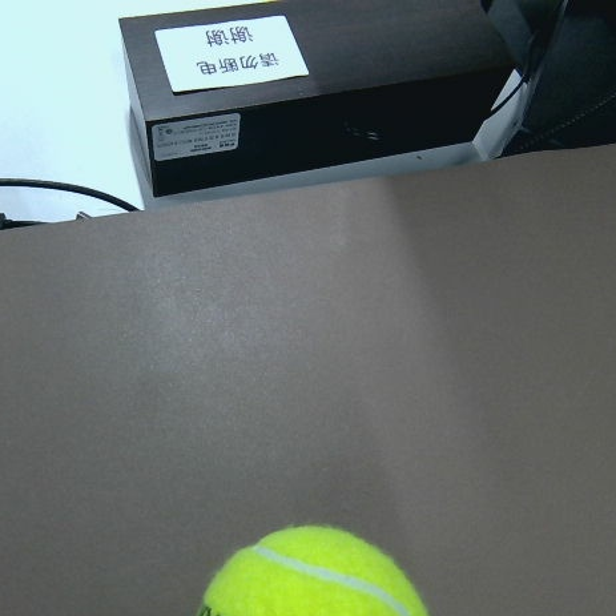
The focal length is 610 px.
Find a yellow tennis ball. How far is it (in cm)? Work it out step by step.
Position in the image: (311, 582)
Edge pixels: (212, 582), (409, 582)
Size in the image = 409 − 212 = 197 px
True size ≈ 5.0 cm
Depth = focal length × true size / size in the image = 610 × 5.0 / 197 = 15.5 cm
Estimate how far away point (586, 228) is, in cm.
28.2
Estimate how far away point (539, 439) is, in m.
0.237
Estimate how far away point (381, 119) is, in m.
0.386
